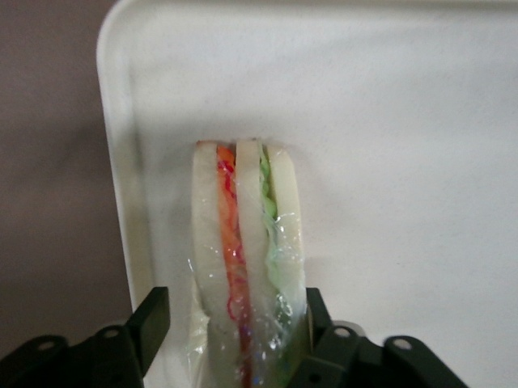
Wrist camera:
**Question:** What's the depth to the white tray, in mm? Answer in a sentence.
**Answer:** I'd estimate 165 mm.

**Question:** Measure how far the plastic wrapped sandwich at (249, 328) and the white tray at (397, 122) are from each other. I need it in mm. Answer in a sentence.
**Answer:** It comes to 126 mm.

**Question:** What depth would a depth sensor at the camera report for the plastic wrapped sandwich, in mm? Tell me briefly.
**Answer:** Looks like 119 mm.

